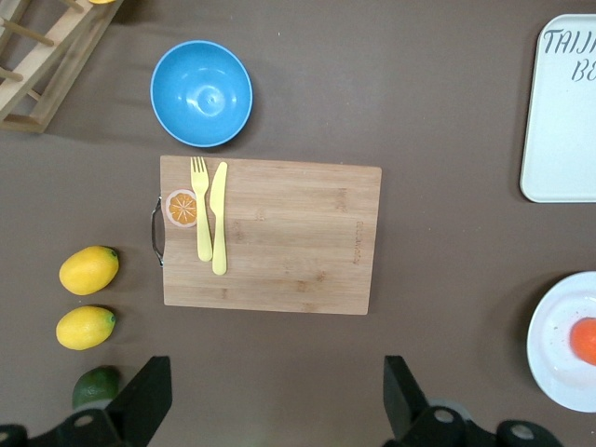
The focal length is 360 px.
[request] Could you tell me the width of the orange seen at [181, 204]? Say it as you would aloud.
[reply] five centimetres
